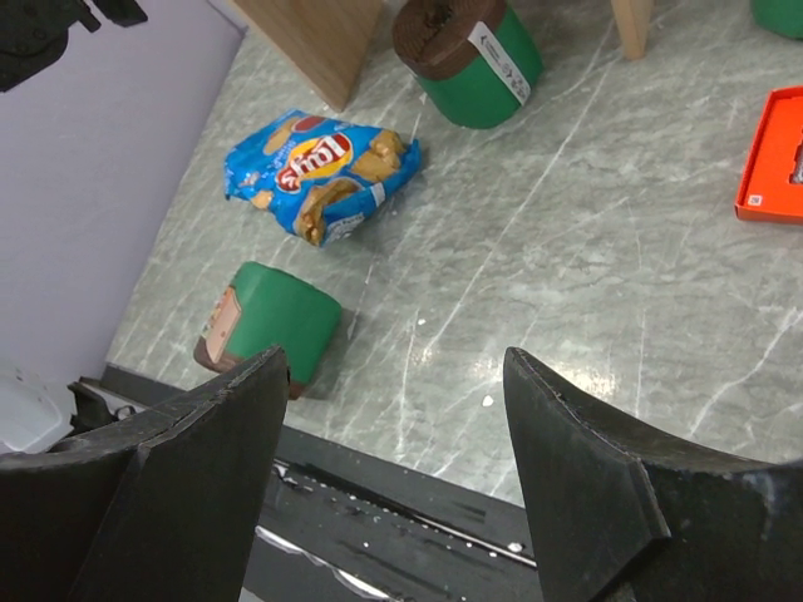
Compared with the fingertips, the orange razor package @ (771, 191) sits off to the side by 26 cm to the right.
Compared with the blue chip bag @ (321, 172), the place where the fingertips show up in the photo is lower.
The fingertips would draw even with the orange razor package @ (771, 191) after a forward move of 20 cm.
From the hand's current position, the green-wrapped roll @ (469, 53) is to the right.
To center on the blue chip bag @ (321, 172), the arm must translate left.
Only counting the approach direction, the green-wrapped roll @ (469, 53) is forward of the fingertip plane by 37 cm.
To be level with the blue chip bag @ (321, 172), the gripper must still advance 38 cm.
